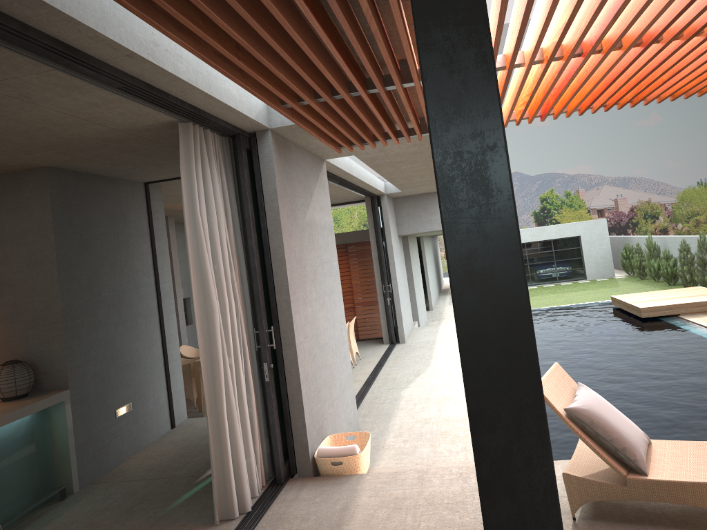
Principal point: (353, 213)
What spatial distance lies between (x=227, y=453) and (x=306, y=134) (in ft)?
9.38

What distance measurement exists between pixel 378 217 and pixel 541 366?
508 cm

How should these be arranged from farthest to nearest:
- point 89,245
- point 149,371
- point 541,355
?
point 541,355, point 149,371, point 89,245

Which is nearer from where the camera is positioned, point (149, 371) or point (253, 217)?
point (253, 217)

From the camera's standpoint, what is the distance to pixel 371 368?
1080cm

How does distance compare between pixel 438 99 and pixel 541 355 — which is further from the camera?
pixel 541 355

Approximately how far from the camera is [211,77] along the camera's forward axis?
4.09 m

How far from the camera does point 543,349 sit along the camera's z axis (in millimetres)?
10630

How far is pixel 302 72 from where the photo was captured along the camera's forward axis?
3.15 m

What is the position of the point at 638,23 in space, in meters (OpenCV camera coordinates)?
(1.52, -1.01, 3.24)

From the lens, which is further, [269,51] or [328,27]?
[269,51]

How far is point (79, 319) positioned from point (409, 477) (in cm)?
338

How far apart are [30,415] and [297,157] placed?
130 inches

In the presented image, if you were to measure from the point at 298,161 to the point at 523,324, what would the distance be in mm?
5256

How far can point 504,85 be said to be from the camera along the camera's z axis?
13.2 feet

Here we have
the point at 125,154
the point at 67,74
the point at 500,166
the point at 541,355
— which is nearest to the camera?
the point at 500,166

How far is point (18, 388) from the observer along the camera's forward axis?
5300mm

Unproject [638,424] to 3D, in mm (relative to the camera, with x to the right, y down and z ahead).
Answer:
(2918, 2157, 6236)

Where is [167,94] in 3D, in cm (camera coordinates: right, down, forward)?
(-117, -75, 385)

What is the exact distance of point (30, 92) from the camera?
11.5ft

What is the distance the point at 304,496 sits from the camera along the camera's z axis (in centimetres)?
471

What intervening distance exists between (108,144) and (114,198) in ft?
5.71

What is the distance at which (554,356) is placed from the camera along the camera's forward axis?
9.97 meters
